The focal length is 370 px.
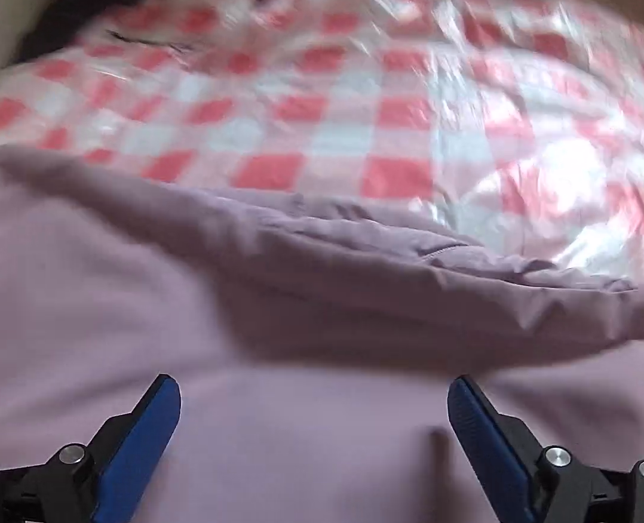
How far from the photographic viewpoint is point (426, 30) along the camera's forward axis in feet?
1.73

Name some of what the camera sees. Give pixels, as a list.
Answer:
- mauve garment [288,488]
- glossy red-and-white checked sheet [373,129]

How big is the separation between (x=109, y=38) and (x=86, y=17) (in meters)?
0.08

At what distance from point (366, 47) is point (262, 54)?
15.9 cm

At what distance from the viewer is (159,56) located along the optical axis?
506mm

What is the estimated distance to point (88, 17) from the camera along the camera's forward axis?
19.29 inches

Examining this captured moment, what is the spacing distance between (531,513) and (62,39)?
2.688ft

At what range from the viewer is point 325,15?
54.3 centimetres

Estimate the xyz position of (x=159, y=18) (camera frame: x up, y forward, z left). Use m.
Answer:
(0.467, 0.535, 0.300)

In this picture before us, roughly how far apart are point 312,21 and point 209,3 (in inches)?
8.27

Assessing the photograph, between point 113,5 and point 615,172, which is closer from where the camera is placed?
point 615,172

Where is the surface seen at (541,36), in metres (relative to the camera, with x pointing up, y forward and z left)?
(0.402, 0.470, -0.388)

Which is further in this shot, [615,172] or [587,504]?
[615,172]

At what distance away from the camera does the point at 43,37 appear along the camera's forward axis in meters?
0.43

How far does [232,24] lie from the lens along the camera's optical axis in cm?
53.8

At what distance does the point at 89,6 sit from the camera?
0.48 m

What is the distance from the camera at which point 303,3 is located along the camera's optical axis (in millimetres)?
555
